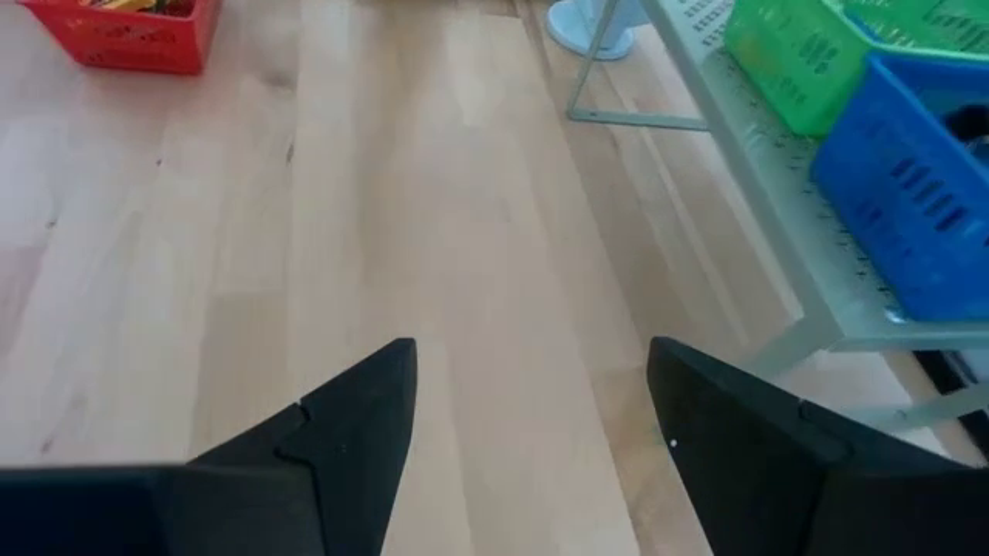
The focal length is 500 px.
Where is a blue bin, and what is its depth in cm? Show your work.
Location: (901, 178)
Edge pixels: (900, 56), (900, 301)
Size in the image = 301 - 56 = 245 px
Actual size ~ 10.7 cm
Depth = focal length * actual size / size in the image = 500 * 10.7 / 245 = 21.8 cm
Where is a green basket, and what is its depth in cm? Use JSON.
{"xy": [798, 44], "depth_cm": 25.4}
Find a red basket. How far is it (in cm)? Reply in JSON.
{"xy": [112, 39], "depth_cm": 37.6}
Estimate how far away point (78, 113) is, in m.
0.37
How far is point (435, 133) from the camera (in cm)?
43.4
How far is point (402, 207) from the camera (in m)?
0.38
